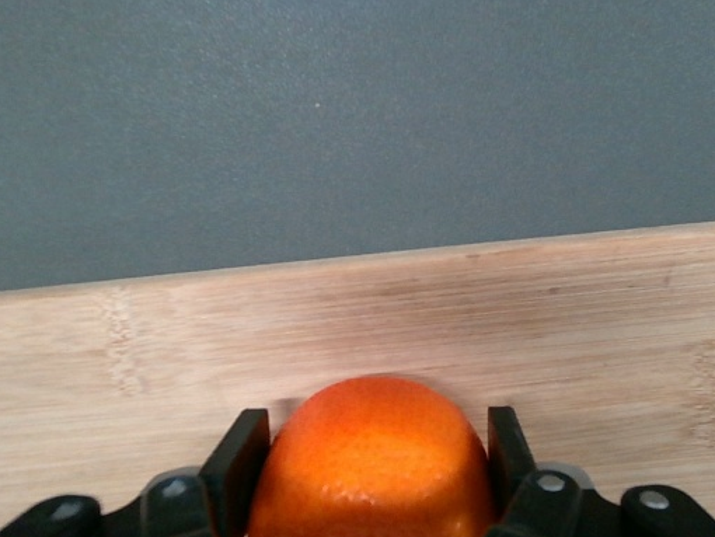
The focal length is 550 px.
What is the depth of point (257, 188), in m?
0.176
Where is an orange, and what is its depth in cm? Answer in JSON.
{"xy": [373, 488], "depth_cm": 12.2}
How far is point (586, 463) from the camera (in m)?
0.174
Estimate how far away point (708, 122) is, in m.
0.176
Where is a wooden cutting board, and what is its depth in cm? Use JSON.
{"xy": [684, 356], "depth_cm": 16.9}
